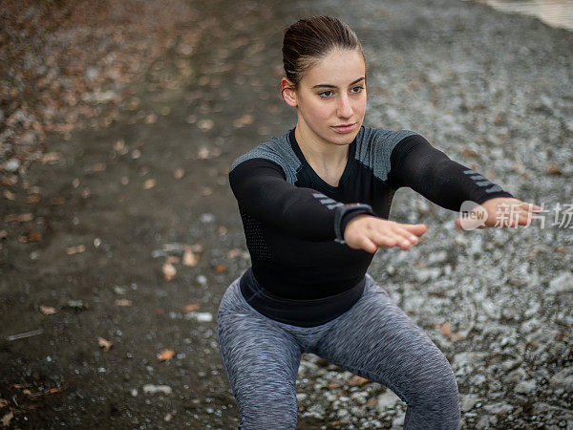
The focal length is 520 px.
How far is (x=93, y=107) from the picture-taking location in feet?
34.7

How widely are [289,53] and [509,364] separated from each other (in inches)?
139

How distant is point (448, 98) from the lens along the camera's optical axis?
9.66m

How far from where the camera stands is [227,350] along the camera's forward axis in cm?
304

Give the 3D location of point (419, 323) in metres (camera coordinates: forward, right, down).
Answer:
(5.46, 1.40, 1.14)

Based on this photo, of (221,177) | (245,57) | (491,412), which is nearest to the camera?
(491,412)

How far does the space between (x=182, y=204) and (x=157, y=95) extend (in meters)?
4.20

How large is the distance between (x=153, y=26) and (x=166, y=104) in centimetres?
488

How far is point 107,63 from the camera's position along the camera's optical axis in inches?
473

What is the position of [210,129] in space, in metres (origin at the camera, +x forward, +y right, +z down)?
(9.71, -1.42, -1.59)

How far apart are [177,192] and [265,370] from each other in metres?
5.72

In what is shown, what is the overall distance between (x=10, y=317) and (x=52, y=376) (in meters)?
1.20

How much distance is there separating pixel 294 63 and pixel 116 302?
4212mm

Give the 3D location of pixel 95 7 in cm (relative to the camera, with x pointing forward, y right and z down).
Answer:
(1358, -496, -541)

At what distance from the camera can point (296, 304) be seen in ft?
10.1

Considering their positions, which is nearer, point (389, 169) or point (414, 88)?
point (389, 169)

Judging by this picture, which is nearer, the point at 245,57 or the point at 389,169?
the point at 389,169

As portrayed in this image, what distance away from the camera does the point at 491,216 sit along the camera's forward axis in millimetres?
2268

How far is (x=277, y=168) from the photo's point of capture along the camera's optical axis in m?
2.84

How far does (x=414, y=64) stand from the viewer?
11173 mm

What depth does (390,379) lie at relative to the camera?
2.91 metres

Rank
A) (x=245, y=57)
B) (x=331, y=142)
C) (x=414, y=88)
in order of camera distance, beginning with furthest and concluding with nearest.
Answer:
(x=245, y=57) > (x=414, y=88) > (x=331, y=142)

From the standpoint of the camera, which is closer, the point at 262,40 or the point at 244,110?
the point at 244,110
